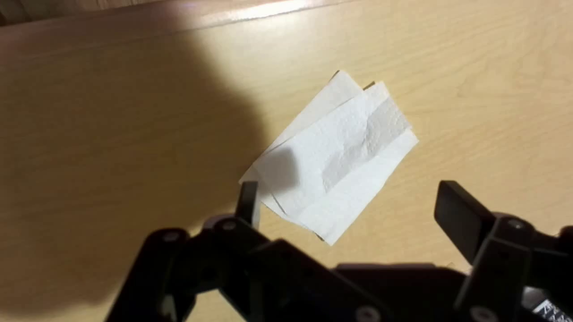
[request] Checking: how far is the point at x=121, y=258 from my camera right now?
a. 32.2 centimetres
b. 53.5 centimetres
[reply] a. 32.2 centimetres
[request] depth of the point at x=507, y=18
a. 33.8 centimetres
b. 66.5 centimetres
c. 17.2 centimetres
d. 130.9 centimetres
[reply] a. 33.8 centimetres
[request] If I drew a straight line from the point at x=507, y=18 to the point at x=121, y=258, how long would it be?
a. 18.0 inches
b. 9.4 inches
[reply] a. 18.0 inches
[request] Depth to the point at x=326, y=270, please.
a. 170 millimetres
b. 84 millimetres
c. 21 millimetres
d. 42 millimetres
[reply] b. 84 millimetres
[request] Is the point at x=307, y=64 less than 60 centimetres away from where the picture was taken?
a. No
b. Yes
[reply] b. Yes
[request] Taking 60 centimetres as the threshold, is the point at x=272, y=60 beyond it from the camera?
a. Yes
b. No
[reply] b. No
